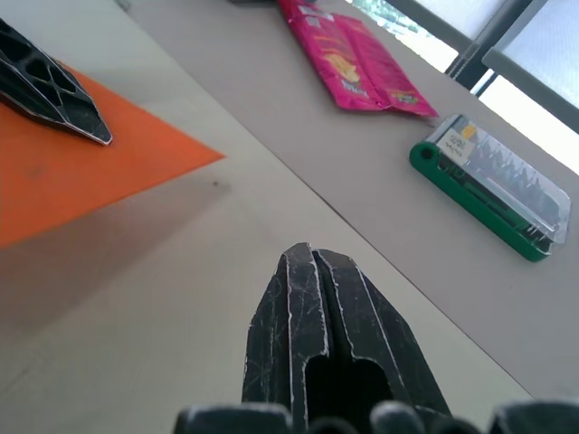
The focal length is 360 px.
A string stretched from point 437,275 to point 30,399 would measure 260 millimeters.
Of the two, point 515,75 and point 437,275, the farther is point 515,75.
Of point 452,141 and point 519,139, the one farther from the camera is point 519,139.
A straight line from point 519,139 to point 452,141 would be 234 millimeters long.
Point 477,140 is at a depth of 405 millimeters.
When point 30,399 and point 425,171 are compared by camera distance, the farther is point 425,171.
